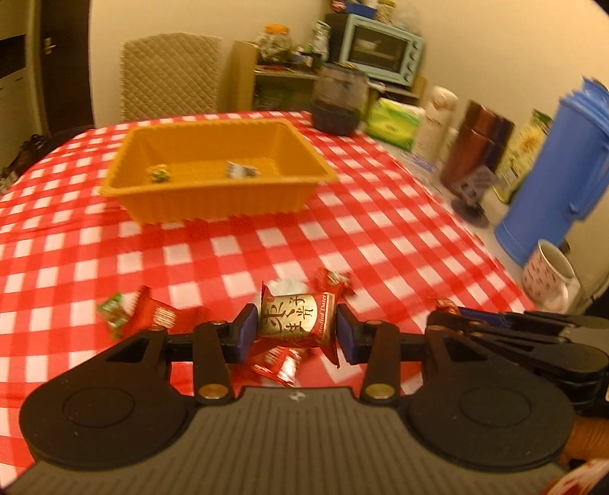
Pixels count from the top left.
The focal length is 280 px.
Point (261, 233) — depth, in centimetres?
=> About 33.3 centimetres.
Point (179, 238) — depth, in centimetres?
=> About 30.5 centimetres.
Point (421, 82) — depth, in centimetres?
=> About 121.8 centimetres.
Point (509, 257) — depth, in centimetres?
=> About 39.4 centimetres.
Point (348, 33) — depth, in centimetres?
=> About 100.3 centimetres.
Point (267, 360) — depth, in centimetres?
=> About 20.9 centimetres.
